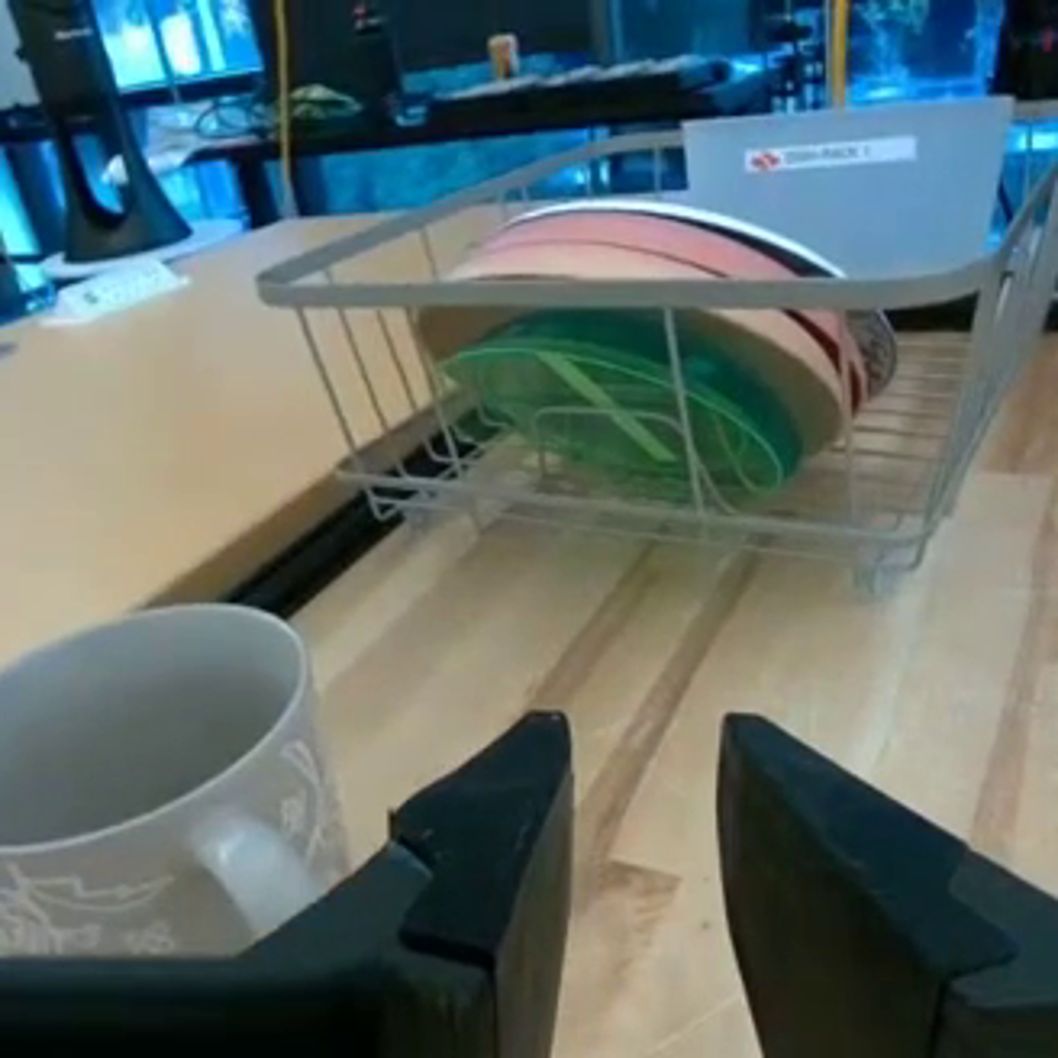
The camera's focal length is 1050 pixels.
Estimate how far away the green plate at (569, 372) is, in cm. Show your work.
Physical size ≈ 13.7 cm
Opposite edges: (492, 334), (796, 469)
Size in the image = √((796 - 492)² + (469 - 334)²) = 333 px
Depth = focal length × physical size / size in the image = 1050 × 13.7 / 333 = 43.2 cm
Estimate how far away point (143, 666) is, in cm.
31.0
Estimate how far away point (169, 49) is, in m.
3.80
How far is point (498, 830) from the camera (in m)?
0.08
